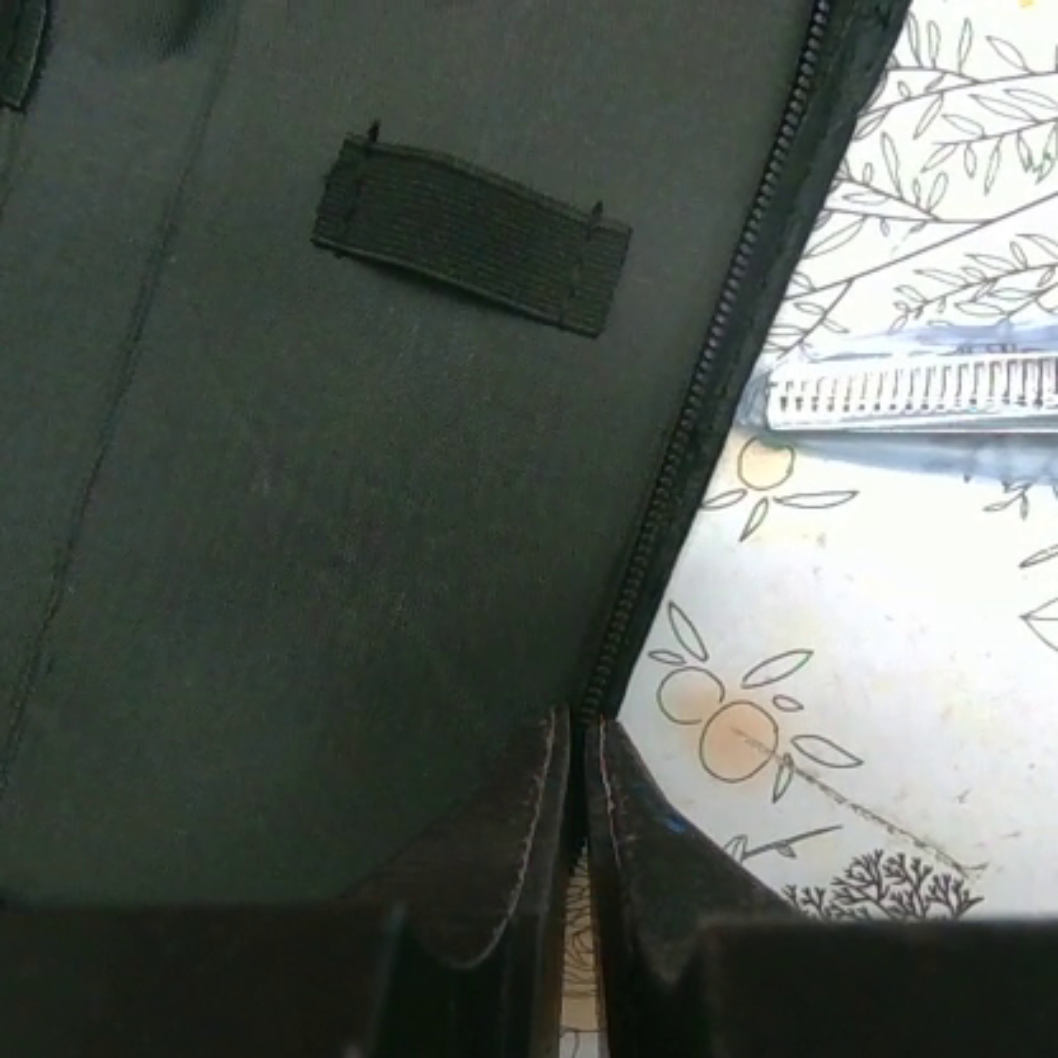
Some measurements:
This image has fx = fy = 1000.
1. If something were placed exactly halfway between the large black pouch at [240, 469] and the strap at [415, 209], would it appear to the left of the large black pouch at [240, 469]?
No.
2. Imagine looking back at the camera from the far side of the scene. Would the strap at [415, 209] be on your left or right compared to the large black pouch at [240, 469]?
Left.
